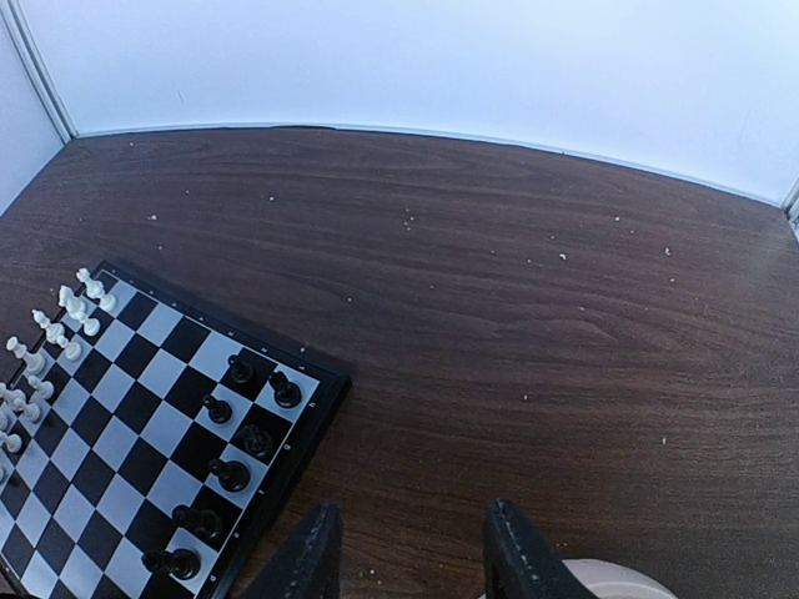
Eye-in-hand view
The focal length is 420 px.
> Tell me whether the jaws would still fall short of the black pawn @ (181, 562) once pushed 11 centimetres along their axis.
no
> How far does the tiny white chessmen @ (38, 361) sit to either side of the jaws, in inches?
left by 12.4 inches
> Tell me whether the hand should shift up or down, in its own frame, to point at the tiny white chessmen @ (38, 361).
down
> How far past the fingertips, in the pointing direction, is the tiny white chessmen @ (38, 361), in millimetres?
156 millimetres
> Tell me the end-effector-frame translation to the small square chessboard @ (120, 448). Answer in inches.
left by 7.8 inches, down by 4.0 inches, forward by 4.3 inches
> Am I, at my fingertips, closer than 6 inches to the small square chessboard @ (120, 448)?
no
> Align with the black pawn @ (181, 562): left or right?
left
